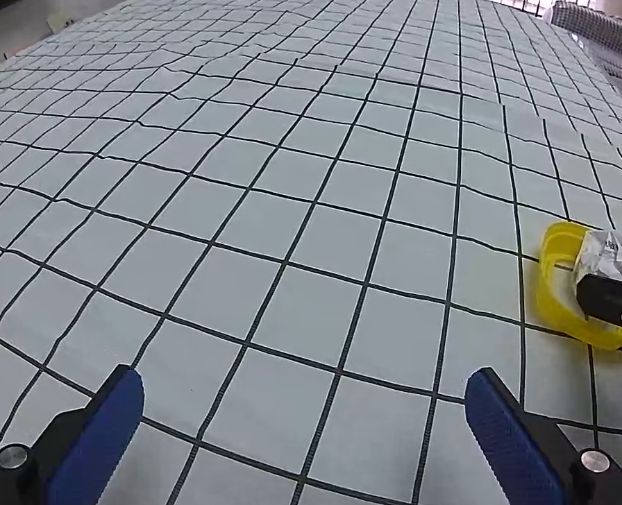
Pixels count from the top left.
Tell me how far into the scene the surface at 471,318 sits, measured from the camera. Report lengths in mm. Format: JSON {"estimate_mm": 180}
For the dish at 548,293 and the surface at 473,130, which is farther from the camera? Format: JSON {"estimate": "surface at 473,130"}
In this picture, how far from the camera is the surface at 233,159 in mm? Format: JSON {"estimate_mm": 256}
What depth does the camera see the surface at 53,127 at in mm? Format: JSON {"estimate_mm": 287}
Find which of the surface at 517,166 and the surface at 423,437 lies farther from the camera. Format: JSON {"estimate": "surface at 517,166"}
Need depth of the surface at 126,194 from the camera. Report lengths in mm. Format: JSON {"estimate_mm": 229}
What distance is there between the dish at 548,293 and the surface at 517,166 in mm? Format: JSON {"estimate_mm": 131}
